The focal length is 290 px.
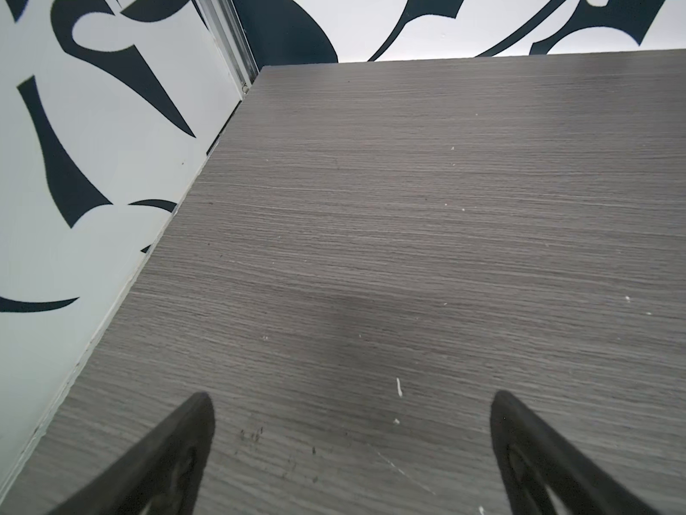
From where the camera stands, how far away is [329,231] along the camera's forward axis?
0.856 ft

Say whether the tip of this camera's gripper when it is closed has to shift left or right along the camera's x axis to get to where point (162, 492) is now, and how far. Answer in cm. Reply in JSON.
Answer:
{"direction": "left", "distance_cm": 4.8}

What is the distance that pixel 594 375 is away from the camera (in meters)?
0.17

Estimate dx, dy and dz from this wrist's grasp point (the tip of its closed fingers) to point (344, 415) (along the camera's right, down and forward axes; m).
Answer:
(0.000, 0.046, 0.088)

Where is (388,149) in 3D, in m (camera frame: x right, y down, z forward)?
(0.049, -0.109, 0.304)

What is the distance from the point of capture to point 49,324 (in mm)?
265

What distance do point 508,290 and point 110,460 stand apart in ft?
0.95

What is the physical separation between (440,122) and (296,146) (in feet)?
0.54

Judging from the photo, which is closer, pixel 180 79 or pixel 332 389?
pixel 332 389

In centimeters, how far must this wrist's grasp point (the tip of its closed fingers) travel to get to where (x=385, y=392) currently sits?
10.0

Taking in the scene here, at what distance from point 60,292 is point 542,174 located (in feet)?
1.48

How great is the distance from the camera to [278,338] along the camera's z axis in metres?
0.22

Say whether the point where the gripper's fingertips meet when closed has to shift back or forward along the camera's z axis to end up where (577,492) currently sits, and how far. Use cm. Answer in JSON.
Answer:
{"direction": "back", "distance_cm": 3.6}

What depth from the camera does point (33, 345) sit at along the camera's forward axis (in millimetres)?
256

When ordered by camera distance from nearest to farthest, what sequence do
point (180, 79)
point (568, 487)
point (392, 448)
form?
point (568, 487), point (392, 448), point (180, 79)

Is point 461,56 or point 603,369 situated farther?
point 461,56

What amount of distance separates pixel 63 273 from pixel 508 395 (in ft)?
1.18

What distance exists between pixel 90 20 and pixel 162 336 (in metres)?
0.28

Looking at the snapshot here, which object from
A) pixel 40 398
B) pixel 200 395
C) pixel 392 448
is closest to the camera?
pixel 200 395

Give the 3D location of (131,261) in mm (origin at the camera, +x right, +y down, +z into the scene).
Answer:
(-241, 3, 331)

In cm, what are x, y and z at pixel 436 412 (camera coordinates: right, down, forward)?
(5.7, 8.8, 17.7)

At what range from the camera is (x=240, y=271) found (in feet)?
0.83

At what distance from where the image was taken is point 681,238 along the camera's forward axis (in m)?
0.21

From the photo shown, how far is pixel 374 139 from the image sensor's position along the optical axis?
0.32 metres

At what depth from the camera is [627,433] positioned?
0.16 meters

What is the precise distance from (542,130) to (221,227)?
33.4 centimetres

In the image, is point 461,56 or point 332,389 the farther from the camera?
point 461,56
